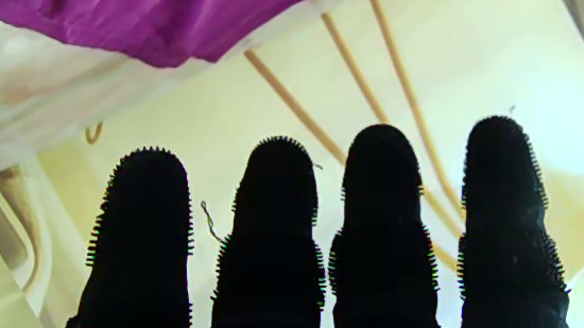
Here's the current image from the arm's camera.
[request] How far is the point at 30,31 from me, looking through this camera? A rough figure will do.
[reply] 12 in
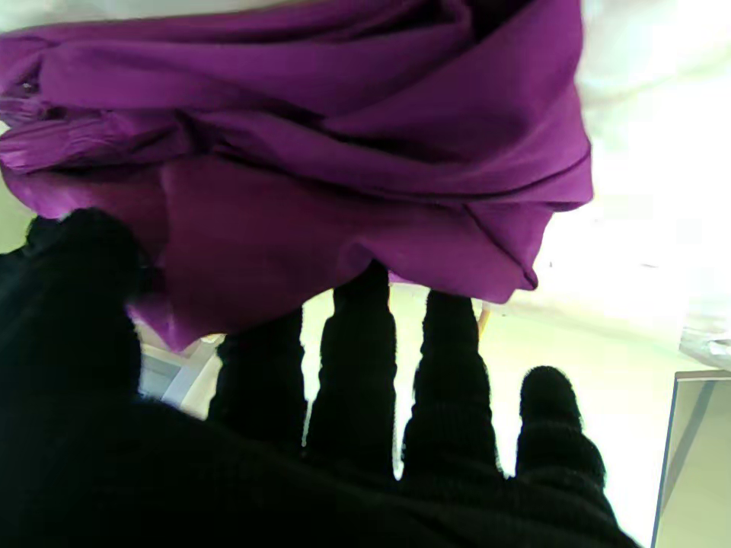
[request] How far is the point at 198,400 from me, looking through this camera? A rough figure will do.
[reply] 28 in
